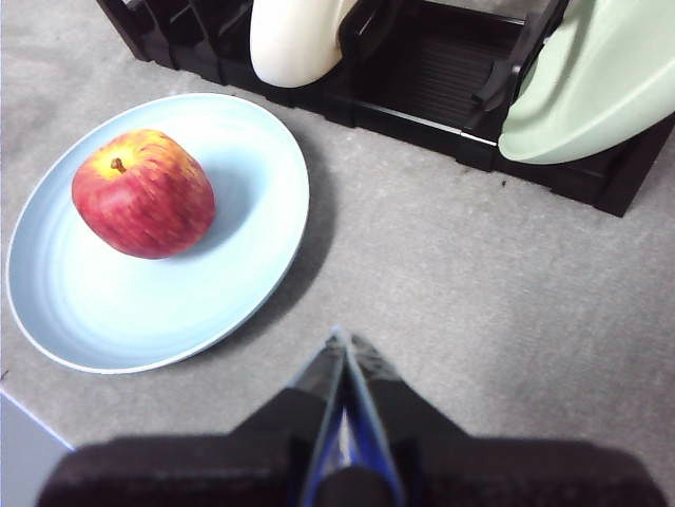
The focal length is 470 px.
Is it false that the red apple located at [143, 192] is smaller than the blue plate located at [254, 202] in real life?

No.

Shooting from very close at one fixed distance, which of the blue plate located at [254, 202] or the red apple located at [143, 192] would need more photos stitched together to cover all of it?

The blue plate.

